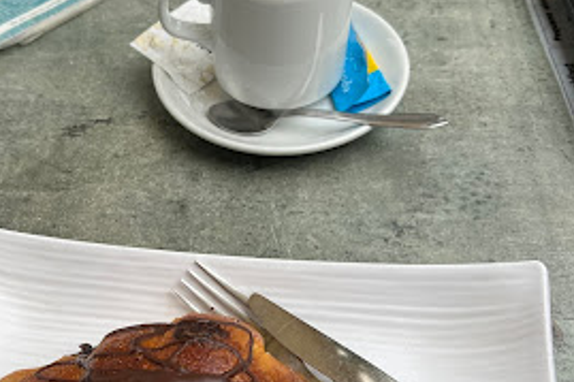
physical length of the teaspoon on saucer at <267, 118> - 12.0 centimetres
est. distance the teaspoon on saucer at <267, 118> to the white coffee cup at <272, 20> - 5.7 centimetres
